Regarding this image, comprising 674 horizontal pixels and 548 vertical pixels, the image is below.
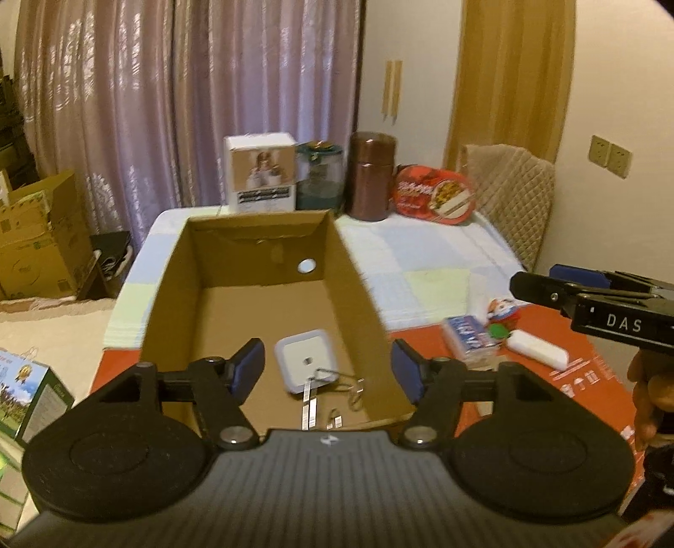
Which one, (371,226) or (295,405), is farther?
(371,226)

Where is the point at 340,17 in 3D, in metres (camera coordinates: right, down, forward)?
(0.056, -1.185, 1.145)

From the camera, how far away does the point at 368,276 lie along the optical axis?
1.781 feet

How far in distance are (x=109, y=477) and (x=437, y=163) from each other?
0.94 m

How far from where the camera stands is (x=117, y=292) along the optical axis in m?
1.27

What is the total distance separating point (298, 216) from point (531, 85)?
0.85m

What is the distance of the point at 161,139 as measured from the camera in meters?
1.29

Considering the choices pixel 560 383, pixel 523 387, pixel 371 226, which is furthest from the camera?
pixel 371 226

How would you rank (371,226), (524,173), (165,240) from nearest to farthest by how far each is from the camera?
(165,240) → (371,226) → (524,173)

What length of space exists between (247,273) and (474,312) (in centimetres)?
36.6

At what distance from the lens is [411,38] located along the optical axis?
0.81 metres

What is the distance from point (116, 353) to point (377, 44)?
1358mm

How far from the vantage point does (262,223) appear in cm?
44.0

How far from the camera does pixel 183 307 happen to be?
0.36m

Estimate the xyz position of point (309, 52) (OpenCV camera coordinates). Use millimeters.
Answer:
(-87, -980, 1193)

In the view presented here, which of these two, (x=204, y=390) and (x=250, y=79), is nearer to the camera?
(x=204, y=390)

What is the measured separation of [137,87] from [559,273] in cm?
164.0

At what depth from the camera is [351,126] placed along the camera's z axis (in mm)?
1451

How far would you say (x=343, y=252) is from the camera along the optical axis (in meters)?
0.38

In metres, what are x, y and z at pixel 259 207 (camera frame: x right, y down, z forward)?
(-0.142, -0.122, 0.627)

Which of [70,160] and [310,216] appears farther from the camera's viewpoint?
[70,160]

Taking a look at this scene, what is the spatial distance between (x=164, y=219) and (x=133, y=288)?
25.9 centimetres

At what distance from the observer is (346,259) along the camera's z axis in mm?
370
